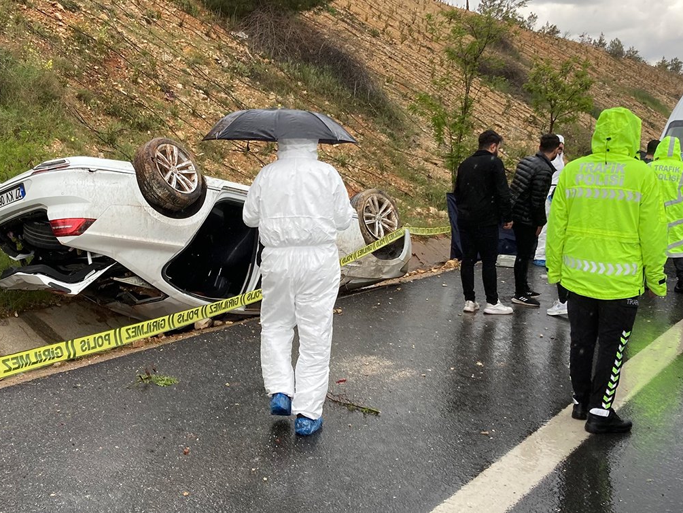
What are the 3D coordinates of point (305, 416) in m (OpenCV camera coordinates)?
(-0.21, 0.91, 3.74)

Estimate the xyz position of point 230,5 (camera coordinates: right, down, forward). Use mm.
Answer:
(-2614, -5874, 15415)

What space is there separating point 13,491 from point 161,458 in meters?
0.70

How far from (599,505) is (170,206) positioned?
3.65 metres

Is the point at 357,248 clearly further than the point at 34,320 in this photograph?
Yes

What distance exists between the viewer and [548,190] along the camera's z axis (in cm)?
667

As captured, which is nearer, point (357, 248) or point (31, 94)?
point (357, 248)

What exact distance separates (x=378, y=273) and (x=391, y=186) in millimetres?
5296

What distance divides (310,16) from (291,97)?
5.82 m

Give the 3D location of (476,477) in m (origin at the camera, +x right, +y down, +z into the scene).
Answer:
(0.69, 1.14, 3.36)

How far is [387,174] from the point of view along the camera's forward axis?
13.1m

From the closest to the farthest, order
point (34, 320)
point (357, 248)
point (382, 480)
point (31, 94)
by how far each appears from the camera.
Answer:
point (382, 480) < point (34, 320) < point (357, 248) < point (31, 94)

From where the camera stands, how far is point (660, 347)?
564cm

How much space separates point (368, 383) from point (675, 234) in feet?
16.5

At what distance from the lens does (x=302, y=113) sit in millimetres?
3884

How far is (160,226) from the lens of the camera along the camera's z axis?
5.15 m

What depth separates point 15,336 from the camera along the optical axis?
5.53 meters

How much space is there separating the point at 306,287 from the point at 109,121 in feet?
24.0

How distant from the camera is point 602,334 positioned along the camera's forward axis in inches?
151

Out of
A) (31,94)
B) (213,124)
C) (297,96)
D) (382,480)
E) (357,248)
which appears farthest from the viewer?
(297,96)

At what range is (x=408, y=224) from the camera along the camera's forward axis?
1068 centimetres

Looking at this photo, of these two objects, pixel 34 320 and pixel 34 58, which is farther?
pixel 34 58

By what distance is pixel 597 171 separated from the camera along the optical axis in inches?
149
